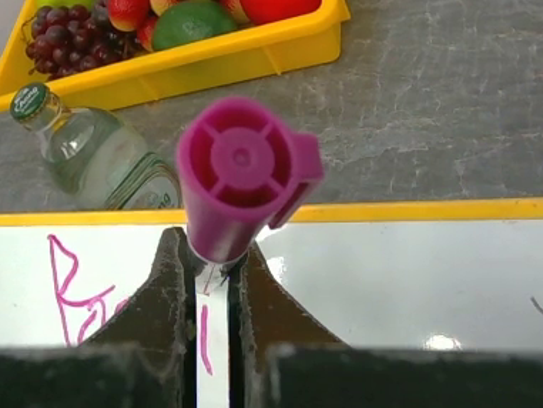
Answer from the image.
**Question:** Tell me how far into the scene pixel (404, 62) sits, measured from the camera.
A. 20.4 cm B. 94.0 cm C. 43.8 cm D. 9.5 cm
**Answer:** C

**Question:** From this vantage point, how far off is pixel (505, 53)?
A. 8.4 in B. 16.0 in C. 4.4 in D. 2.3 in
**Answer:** B

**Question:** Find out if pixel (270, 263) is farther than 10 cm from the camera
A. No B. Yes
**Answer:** B

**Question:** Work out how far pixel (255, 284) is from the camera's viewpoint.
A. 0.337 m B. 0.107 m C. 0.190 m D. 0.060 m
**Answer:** B

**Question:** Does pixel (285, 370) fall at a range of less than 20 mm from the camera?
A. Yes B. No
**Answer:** B

